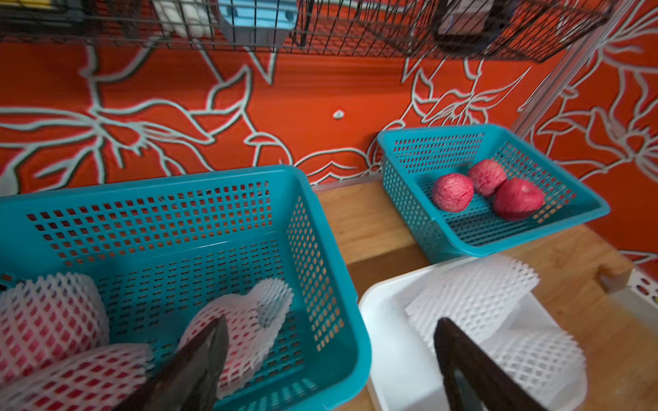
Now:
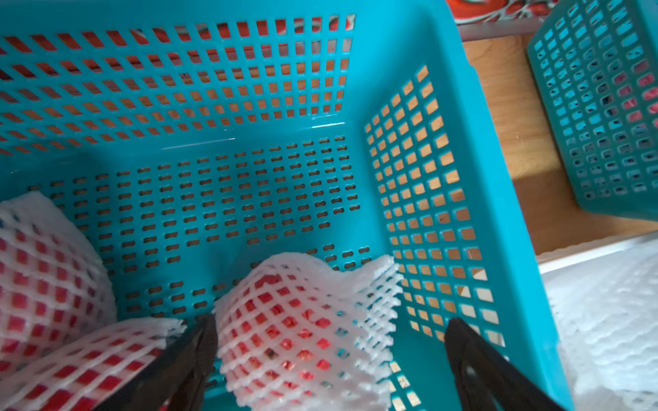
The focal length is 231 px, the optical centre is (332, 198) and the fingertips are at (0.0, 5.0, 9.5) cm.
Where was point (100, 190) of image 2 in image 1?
[115, 284]
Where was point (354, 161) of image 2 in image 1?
[282, 251]
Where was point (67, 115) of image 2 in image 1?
[103, 240]
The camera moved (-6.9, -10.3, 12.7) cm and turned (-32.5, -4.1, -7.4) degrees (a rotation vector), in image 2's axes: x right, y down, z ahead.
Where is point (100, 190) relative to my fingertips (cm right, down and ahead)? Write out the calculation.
Same point in image 1: (115, 284)
Lens distortion: small, but non-square pixels can throw off triangulation
Estimated depth ≈ 18.2 cm
Right of the camera = (x - centre x) * depth / focal length = (100 - 332) * 18.2 / 231 = -18.3 cm
Down from the camera = (y - centre y) * depth / focal length = (190 - 198) * 18.2 / 231 = -0.6 cm
Offset = (right, down, depth) - fingertips = (-18.3, -0.6, 18.2) - (0.0, 5.0, 9.5) = (-18.3, -5.6, 8.7) cm
Between the fingers? no
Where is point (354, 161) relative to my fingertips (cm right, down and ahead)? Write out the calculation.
Same point in image 1: (282, 251)
Lens distortion: small
With the camera's turn undone = (282, 251) rotated by (32.5, 4.1, 7.4) degrees = (300, 110)
Shift in x = 300 - 354 = -54 px
Pixels from centre = 300 - 332 = -32 px
Depth = (focal length * move right - pixels from centre * move ahead) / shift = (231 * (-6.9) - (-32) * 12.7) / (-54) = (-1593.9 - (-406.4)) / (-54) = -1187.5 / (-54) = 22.0 cm
Right of the camera ≈ 2.1 cm
Down from the camera ≈ -3.3 cm
Offset = (right, down, depth) - fingertips = (2.1, -3.3, 22.0) - (0.0, 5.0, 9.5) = (2.1, -8.3, 12.5) cm
Between the fingers? no
